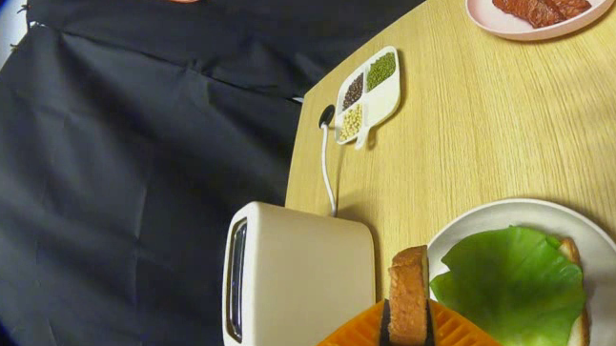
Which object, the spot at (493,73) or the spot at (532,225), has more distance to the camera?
the spot at (493,73)
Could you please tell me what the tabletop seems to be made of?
The tabletop seems to be made of light-coloured wood.
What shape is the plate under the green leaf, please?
Round
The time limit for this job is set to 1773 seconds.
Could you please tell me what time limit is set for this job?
The time limit for this job is 1773 seconds.
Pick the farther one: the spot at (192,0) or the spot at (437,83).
the spot at (192,0)
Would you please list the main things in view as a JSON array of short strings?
["toaster", "table", "round plate", "green leaf", "bread", "divided tray", "spoon", "pink dish", "dark cloth", "orange gripper fingers"]
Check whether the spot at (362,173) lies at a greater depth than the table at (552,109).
yes
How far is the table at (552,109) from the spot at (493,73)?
9.7 cm
